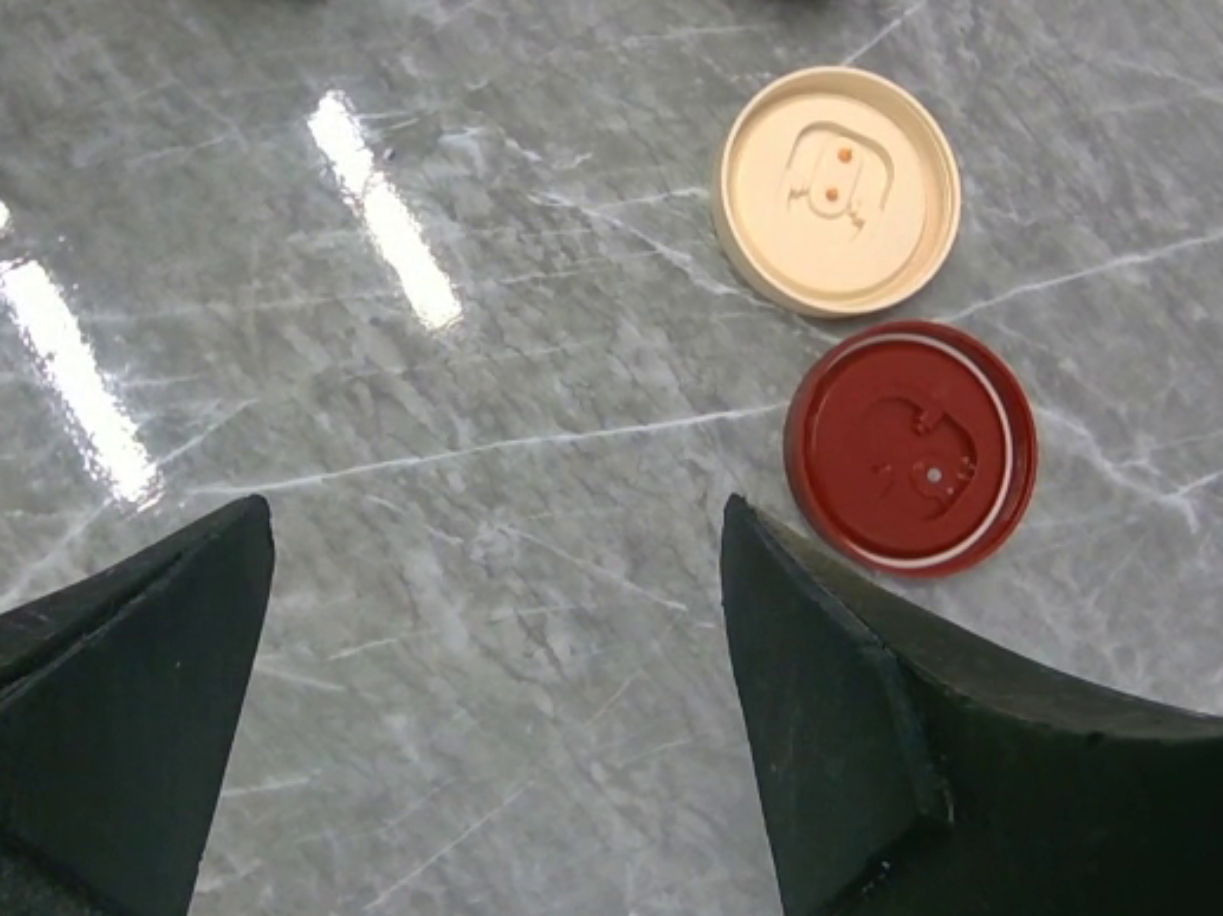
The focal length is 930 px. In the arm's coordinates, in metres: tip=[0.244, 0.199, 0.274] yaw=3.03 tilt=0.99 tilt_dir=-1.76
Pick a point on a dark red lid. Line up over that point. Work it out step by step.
Dark red lid: pixel (909, 429)
Spot straight below the gripper: (448, 515)
Gap right in the image ~ 0.216 m
Gap up in the image ~ 0.039 m
Image right, in the arm's axes = (cos(yaw), sin(yaw)) = (cos(3.03), sin(3.03)) = (-0.994, 0.111)
Image up, in the arm's axes = (-sin(yaw), cos(yaw)) = (-0.111, -0.994)
Move = gap right * image right + gap up * image up = 0.216 * (-0.994, 0.111) + 0.039 * (-0.111, -0.994) = (-0.219, -0.015) m
New position = tip + move = (0.244, 0.199) + (-0.219, -0.015) = (0.025, 0.184) m
Length of the move = sqrt((-0.219)**2 + (-0.015)**2) = 0.220 m
Lined up before moving (within 0.02 m)? 0.220 >= 0.02, so no
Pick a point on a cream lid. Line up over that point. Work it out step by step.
Cream lid: pixel (833, 200)
Spot straight below the gripper: (448, 515)
Gap right in the image ~ 0.182 m
Gap up in the image ~ 0.149 m
Image right, in the arm's axes = (cos(yaw), sin(yaw)) = (cos(3.03), sin(3.03)) = (-0.994, 0.111)
Image up, in the arm's axes = (-sin(yaw), cos(yaw)) = (-0.111, -0.994)
Move = gap right * image right + gap up * image up = 0.182 * (-0.994, 0.111) + 0.149 * (-0.111, -0.994) = (-0.197, -0.128) m
New position = tip + move = (0.244, 0.199) + (-0.197, -0.128) = (0.047, 0.071) m
Length of the move = sqrt((-0.197)**2 + (-0.128)**2) = 0.235 m
Lined up before moving (within 0.02 m)? 0.235 >= 0.02, so no
